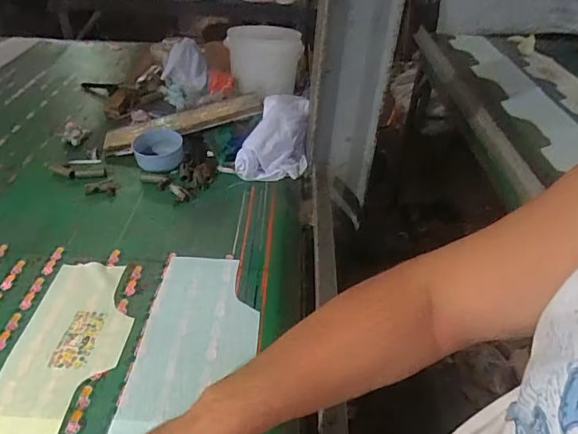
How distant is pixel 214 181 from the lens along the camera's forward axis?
1.012 metres

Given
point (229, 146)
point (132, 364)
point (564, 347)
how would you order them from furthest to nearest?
point (229, 146) → point (132, 364) → point (564, 347)

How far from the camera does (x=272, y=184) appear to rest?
1029 mm

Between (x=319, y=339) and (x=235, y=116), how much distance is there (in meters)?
0.811

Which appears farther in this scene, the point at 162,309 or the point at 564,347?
the point at 162,309

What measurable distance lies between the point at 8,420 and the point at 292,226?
0.564 metres

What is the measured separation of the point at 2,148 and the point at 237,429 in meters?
1.010

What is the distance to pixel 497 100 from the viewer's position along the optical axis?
1.473 metres

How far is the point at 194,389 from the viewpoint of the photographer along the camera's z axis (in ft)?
2.011

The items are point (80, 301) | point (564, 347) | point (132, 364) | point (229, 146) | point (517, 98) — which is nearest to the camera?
point (564, 347)

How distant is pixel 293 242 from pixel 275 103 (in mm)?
356

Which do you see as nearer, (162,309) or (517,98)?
(162,309)

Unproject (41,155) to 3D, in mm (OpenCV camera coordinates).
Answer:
(-584, -144, 1066)

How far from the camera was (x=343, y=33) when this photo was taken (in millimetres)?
985

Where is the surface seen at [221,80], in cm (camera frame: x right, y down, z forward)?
(-18.2, -36.4, 121.4)

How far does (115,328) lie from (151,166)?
0.451 m

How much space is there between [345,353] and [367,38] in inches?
34.46

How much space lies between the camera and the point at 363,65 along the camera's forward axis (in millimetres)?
1134

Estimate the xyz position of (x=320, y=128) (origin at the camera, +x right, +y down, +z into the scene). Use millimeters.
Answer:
(75, -207, 1062)

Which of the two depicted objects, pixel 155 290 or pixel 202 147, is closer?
pixel 155 290

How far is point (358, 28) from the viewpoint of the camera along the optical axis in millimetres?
1015

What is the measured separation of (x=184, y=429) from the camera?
401mm

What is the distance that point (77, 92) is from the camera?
1.362m
